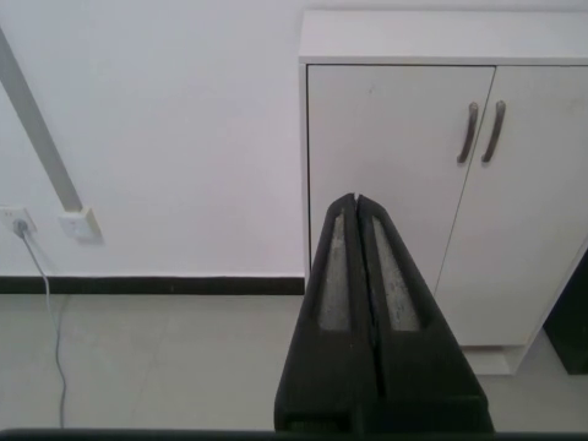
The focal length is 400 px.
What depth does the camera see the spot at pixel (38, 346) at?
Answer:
Roughly 109.1 cm
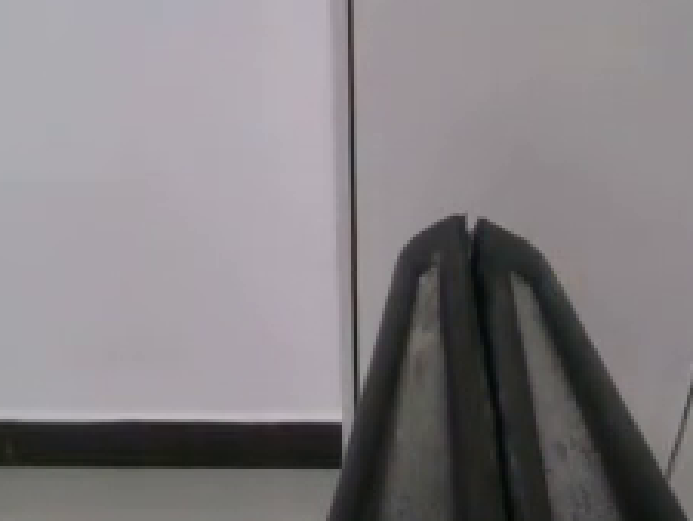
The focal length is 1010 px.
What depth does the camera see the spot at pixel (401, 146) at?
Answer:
Roughly 58.4 cm
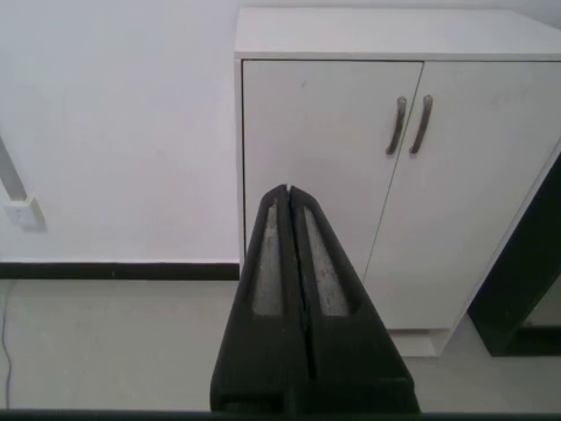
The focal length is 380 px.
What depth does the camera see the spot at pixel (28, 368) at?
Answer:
Roughly 91.9 cm
